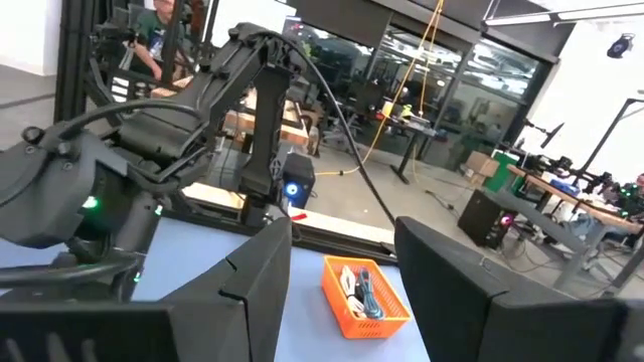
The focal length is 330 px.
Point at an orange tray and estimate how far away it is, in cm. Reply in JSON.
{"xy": [358, 327], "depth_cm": 49.5}
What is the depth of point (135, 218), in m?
0.24
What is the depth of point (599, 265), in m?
2.97
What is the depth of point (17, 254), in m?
0.45
